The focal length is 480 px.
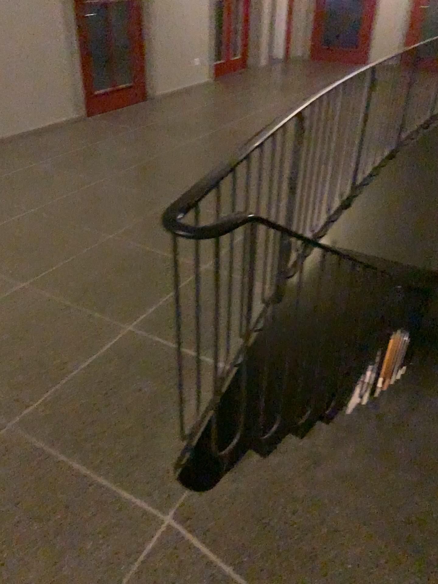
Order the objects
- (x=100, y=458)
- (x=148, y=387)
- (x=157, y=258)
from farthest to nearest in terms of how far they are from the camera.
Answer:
(x=157, y=258), (x=148, y=387), (x=100, y=458)

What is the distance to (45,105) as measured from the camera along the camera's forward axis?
4.88 metres

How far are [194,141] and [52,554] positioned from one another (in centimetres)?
400

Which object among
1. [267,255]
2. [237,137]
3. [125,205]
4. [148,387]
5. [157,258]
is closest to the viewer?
[148,387]

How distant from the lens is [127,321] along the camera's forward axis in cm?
227

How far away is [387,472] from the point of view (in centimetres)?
193

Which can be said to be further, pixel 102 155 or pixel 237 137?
pixel 237 137

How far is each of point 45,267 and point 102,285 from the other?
1.28 feet

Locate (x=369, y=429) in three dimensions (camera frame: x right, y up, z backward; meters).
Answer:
(0.75, -0.71, -2.41)

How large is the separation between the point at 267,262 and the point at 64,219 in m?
1.62

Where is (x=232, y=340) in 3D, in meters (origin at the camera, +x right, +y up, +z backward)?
(0.07, -0.25, -2.23)

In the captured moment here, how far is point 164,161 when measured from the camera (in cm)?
420

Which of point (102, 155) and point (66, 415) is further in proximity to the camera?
point (102, 155)

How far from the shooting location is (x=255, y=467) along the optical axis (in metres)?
1.62

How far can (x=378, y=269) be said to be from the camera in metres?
2.32

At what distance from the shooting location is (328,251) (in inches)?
66.7

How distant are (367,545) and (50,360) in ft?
4.48

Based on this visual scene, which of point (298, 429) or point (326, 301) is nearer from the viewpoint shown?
point (326, 301)

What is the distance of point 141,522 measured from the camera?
4.70 ft

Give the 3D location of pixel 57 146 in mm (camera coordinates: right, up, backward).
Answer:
(-1506, 1306, -4535)

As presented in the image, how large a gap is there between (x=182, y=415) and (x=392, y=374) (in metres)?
1.92

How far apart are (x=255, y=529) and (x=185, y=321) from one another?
3.38 ft

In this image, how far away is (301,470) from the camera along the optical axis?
64.7 inches
